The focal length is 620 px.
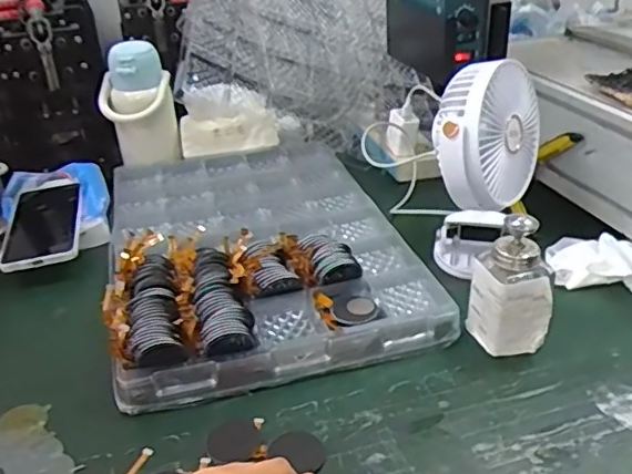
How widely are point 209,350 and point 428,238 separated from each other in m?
0.304

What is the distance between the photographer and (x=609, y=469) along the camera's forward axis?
0.432 meters

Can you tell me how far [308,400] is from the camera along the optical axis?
19.58 inches

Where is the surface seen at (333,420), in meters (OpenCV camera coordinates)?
(0.013, 0.142, 0.478)

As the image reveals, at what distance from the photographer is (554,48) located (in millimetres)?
920

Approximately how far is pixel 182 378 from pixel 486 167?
34.5 centimetres

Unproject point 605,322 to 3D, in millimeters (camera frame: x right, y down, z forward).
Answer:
(270, 80, 576)

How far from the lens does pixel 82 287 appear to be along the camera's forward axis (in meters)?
0.635

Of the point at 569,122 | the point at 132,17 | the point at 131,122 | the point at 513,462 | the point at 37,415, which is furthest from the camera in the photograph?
the point at 132,17

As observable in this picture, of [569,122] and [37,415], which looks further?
[569,122]

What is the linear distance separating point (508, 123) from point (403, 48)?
306 millimetres

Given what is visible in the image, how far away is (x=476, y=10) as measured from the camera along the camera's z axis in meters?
0.719

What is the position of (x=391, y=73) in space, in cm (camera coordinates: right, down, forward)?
(11.7, -25.2, 95.2)

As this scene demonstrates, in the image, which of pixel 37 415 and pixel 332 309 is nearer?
pixel 37 415

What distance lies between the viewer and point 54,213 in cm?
87.2

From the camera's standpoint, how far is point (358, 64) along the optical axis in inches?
35.61

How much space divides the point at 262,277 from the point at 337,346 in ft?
0.326

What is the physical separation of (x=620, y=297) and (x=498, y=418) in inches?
8.72

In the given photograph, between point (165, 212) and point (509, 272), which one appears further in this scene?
point (165, 212)

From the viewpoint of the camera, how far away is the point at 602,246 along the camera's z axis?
63.6cm

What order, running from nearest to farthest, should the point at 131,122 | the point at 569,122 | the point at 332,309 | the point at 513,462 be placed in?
the point at 513,462
the point at 332,309
the point at 569,122
the point at 131,122

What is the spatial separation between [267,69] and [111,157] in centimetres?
25.2

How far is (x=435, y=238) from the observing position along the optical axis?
2.215ft
